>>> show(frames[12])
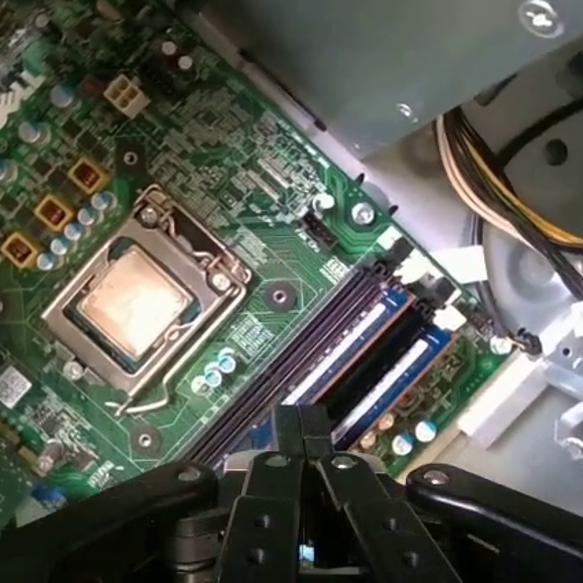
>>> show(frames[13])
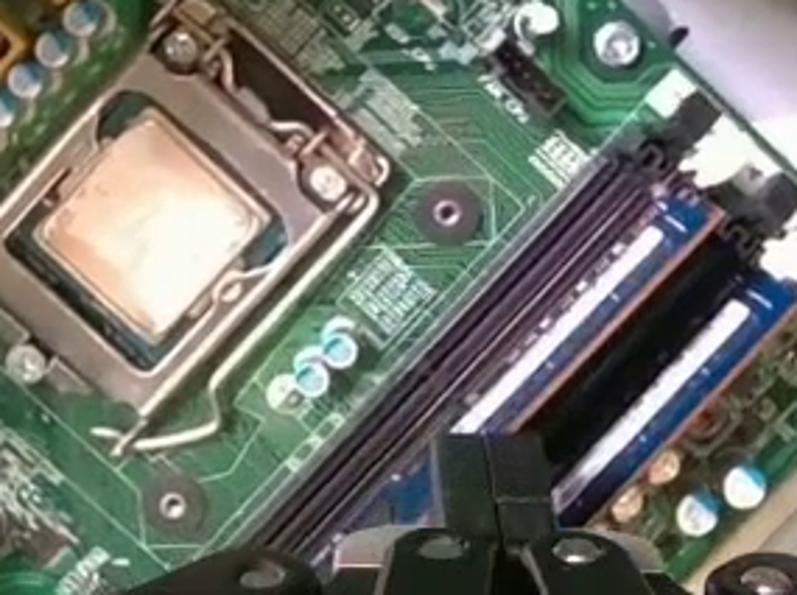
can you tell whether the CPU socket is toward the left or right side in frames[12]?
left
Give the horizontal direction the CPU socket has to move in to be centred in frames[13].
right
